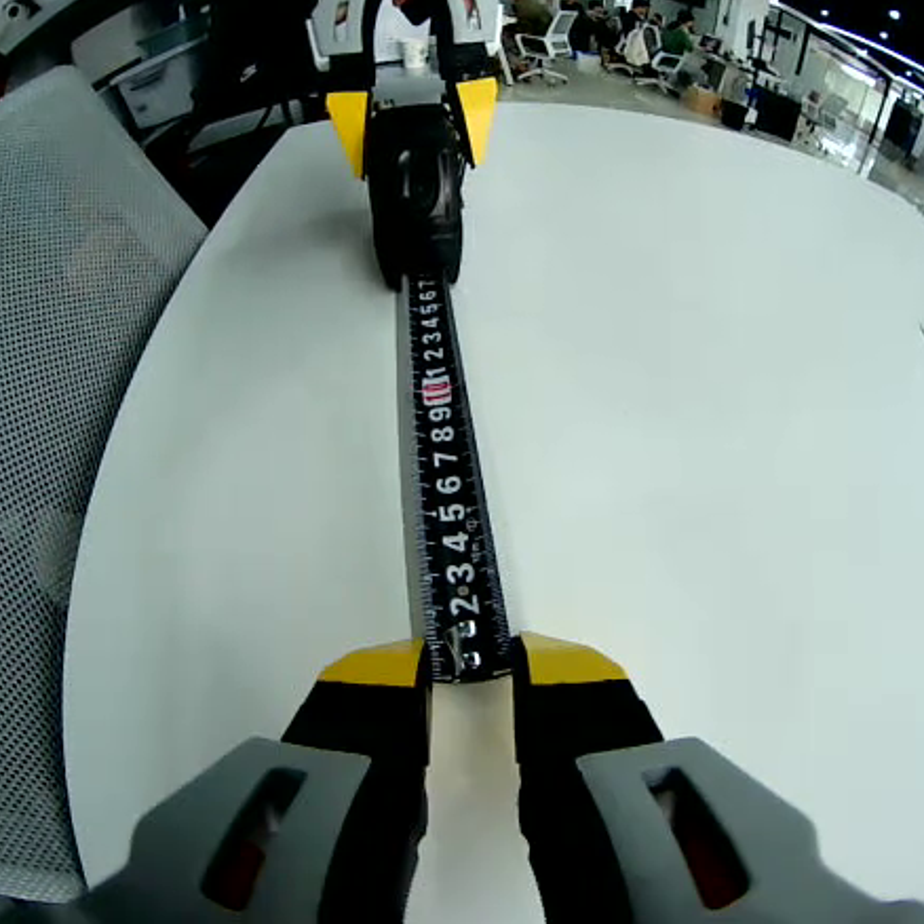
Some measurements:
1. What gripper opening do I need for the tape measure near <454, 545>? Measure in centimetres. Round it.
2 cm
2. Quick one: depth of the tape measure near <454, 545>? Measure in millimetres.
132 mm
